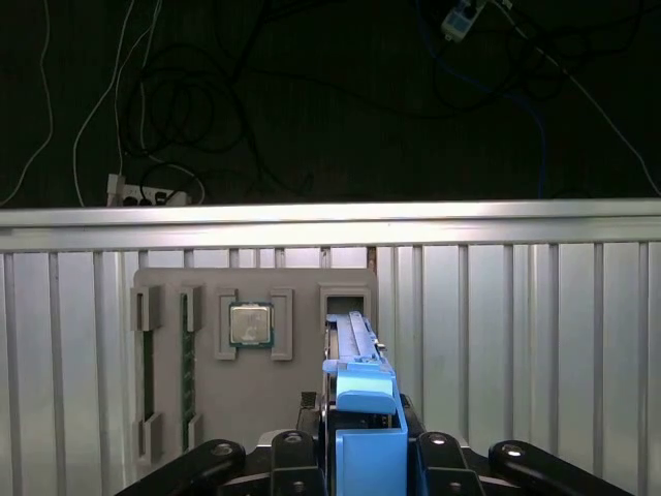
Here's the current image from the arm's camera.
Along the viewing direction, how far away is point (441, 328)?
Somewhere near 35.8 cm.
Which one is closer to the lens, point (589, 365) or point (373, 35), in this image?
Pretty sure it's point (589, 365).
How far is point (197, 386) from me, looking through this camera?
35.0 cm, roughly.
Tell me the depth offset from point (301, 239) to point (119, 66).
83.2 cm behind.
How far back from the lens is point (563, 143)?
Maybe 118.2 cm.
